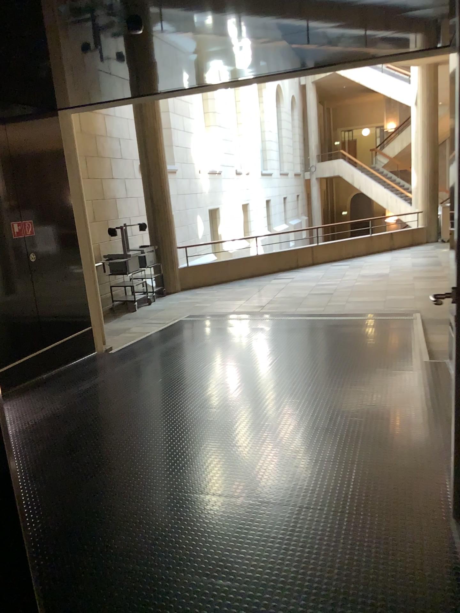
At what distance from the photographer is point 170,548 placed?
2.32m

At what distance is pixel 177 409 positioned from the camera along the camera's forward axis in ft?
13.3

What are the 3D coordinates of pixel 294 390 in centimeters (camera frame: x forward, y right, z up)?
(427, 55, -76)

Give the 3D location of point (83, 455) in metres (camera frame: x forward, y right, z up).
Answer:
(3.33, -0.95, -1.01)

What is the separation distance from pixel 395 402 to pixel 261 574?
2066 millimetres

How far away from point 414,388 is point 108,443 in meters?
2.37

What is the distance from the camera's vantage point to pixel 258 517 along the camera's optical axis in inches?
99.1

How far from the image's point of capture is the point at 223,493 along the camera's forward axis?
9.09 feet

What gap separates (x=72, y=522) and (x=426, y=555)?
5.48 feet

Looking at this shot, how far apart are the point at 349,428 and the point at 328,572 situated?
4.90 feet

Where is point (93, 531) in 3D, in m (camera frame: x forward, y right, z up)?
(2.47, -0.66, -1.12)

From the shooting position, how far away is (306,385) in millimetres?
4336

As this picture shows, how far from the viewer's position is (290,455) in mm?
3197

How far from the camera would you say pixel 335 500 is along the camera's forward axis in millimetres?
2623

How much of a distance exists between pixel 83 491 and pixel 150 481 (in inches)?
14.7

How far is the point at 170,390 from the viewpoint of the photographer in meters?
4.39

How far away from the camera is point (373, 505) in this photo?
8.38 ft
